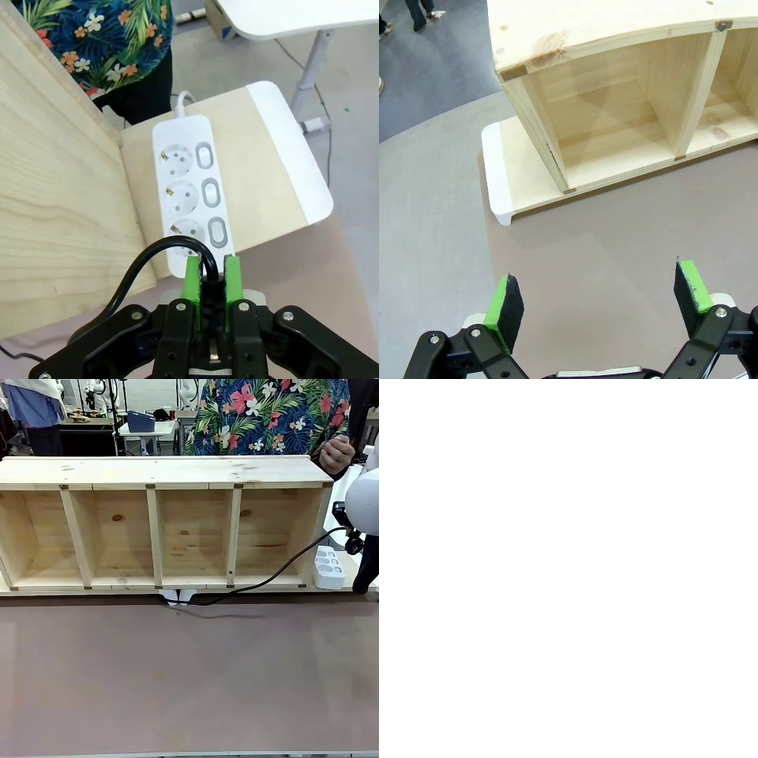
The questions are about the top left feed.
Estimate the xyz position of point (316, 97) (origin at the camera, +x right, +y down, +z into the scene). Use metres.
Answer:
(0.675, -0.498, 1.383)

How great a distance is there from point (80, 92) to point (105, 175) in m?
0.087

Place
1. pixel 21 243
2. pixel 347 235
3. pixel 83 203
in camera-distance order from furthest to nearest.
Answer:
pixel 347 235 → pixel 83 203 → pixel 21 243

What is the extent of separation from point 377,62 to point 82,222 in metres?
1.917

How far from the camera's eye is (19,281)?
103mm

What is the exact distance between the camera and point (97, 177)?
0.252 meters

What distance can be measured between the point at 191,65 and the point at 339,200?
1.089 m

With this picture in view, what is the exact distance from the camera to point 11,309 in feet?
0.297

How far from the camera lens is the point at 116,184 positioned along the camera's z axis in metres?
0.305

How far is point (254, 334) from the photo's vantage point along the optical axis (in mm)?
85

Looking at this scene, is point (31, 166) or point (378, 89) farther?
point (378, 89)

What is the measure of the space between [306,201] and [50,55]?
1.003 ft

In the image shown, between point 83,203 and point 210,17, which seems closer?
point 83,203

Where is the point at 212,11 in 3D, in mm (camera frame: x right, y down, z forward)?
(131, -1082, 1506)

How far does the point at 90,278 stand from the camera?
0.170 m

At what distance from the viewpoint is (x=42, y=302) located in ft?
0.369

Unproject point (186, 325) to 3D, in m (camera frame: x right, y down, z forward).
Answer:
(-0.001, 0.047, 0.092)

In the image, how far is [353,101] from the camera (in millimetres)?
1349

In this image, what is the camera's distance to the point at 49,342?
366mm

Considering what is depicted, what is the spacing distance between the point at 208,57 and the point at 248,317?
65.83 inches

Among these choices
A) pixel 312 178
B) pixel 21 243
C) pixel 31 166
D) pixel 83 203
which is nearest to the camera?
pixel 21 243

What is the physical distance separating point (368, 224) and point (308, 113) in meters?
0.635

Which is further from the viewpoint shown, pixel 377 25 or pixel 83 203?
pixel 377 25
